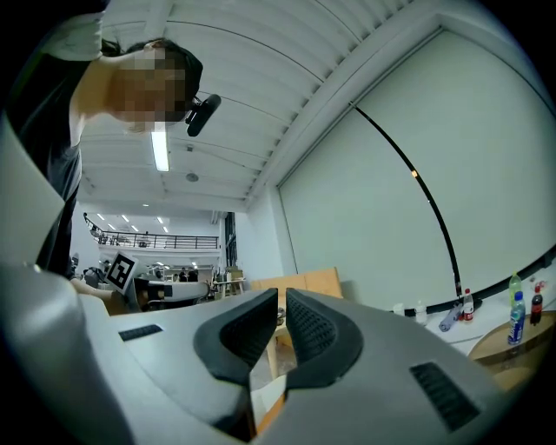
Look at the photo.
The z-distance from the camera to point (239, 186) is 2.64 m.
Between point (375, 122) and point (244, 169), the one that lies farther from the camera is point (244, 169).
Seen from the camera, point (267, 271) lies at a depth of 2.13 m.
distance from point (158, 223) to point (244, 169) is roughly 5.00 m
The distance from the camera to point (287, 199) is 2.13 m.
